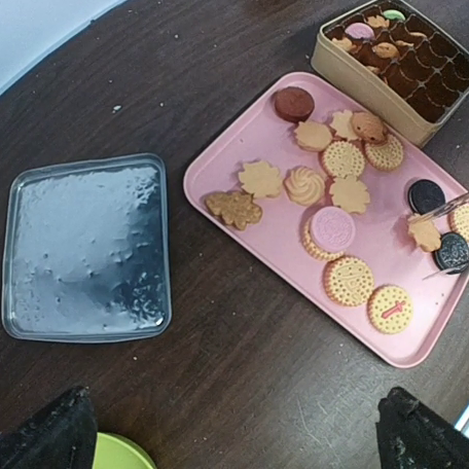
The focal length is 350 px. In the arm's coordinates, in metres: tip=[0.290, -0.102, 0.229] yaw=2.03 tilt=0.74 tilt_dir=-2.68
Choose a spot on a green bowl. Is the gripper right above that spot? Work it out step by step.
Green bowl: pixel (117, 453)
Going straight down, the gripper lands at: (237, 365)
Offset right in the picture: about -0.111 m
Offset up in the picture: about -0.090 m
Picture right, in the arm's axes = (cos(yaw), sin(yaw)) = (cos(2.03), sin(2.03)) = (-0.443, 0.896)
Picture up, in the arm's axes = (-sin(yaw), cos(yaw)) = (-0.896, -0.443)
Move = offset right * picture right + offset up * picture up = -0.111 * (-0.443, 0.896) + (-0.090) * (-0.896, -0.443) = (0.130, -0.060) m
Goal = tip + move = (0.290, -0.102) + (0.130, -0.060) = (0.420, -0.162) m
Distance to move = sqrt(0.130^2 + (-0.060)^2) = 0.143 m
Lined up (within 0.02 m)? 0.143 >= 0.02, so no
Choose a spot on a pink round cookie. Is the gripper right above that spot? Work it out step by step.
Pink round cookie: pixel (332, 227)
Going straight down, the gripper lands at: (237, 365)
Offset right in the picture: about 0.091 m
Offset up in the picture: about 0.127 m
Picture right, in the arm's axes = (cos(yaw), sin(yaw)) = (cos(2.03), sin(2.03)) = (-0.443, 0.896)
Picture up, in the arm's axes = (-sin(yaw), cos(yaw)) = (-0.896, -0.443)
Move = offset right * picture right + offset up * picture up = 0.091 * (-0.443, 0.896) + 0.127 * (-0.896, -0.443) = (-0.154, 0.025) m
Goal = tip + move = (0.290, -0.102) + (-0.154, 0.025) = (0.136, -0.077) m
Distance to move = sqrt((-0.154)^2 + 0.025^2) = 0.156 m
Lined up (within 0.02 m)? 0.156 >= 0.02, so no
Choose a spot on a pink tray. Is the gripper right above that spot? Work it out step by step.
Pink tray: pixel (259, 135)
Going straight down, the gripper lands at: (237, 365)
Offset right in the picture: about 0.024 m
Offset up in the picture: about 0.238 m
Picture right, in the arm's axes = (cos(yaw), sin(yaw)) = (cos(2.03), sin(2.03)) = (-0.443, 0.896)
Picture up, in the arm's axes = (-sin(yaw), cos(yaw)) = (-0.896, -0.443)
Move = offset right * picture right + offset up * picture up = 0.024 * (-0.443, 0.896) + 0.238 * (-0.896, -0.443) = (-0.224, -0.084) m
Goal = tip + move = (0.290, -0.102) + (-0.224, -0.084) = (0.066, -0.186) m
Distance to move = sqrt((-0.224)^2 + (-0.084)^2) = 0.239 m
Lined up (within 0.02 m)? 0.239 >= 0.02, so no
